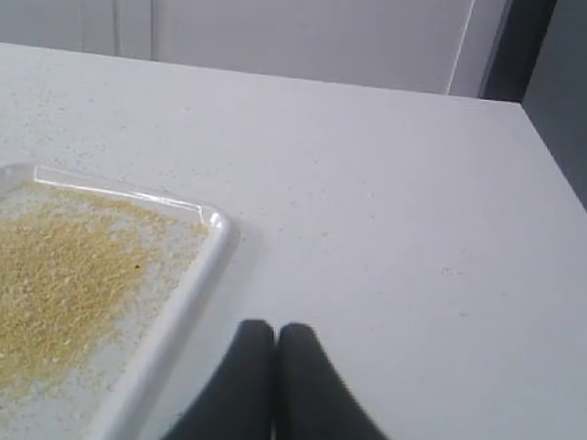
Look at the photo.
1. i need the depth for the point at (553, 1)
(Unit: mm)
Roughly 955 millimeters
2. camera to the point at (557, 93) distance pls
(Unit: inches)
Roughly 38.1 inches
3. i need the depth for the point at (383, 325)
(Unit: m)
Roughly 0.425 meters
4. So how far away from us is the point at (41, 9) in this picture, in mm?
Roughly 1023 millimeters
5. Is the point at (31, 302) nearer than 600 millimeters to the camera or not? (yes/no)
Yes
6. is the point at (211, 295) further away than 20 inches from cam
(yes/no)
No
